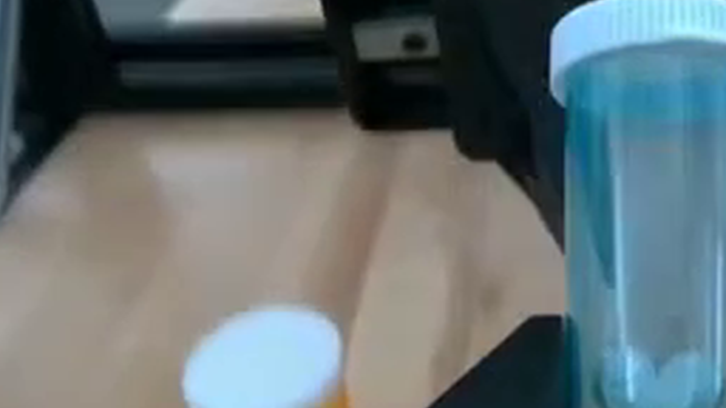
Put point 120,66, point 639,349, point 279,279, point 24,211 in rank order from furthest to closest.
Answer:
1. point 120,66
2. point 24,211
3. point 279,279
4. point 639,349

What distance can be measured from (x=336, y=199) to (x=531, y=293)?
0.383 feet

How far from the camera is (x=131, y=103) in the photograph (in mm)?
538

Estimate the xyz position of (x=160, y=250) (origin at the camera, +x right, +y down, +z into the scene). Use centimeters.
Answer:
(-8.6, 2.0, 43.4)

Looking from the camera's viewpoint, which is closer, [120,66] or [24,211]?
[24,211]

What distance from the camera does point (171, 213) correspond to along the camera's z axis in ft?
1.50

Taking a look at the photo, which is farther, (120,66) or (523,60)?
(120,66)

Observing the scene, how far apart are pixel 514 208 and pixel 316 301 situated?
9.9 centimetres

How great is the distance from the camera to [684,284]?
0.09 meters

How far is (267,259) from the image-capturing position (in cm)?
41.8

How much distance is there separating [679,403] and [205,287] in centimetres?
33.5

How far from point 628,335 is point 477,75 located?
0.13 m

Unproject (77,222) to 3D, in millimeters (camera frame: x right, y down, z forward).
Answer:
(-128, 8, 463)

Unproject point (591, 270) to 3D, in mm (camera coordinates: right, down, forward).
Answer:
(24, 7, 95)

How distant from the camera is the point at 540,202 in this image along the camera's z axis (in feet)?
0.63

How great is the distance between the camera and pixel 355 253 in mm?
411

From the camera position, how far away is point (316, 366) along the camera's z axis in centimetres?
26.7

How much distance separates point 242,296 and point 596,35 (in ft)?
1.04

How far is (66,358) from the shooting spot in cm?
38.7

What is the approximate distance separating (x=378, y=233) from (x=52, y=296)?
137 mm

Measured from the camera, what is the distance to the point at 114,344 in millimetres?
390

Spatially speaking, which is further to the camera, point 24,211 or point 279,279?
point 24,211

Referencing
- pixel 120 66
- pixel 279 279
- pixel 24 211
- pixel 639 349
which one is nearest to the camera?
pixel 639 349
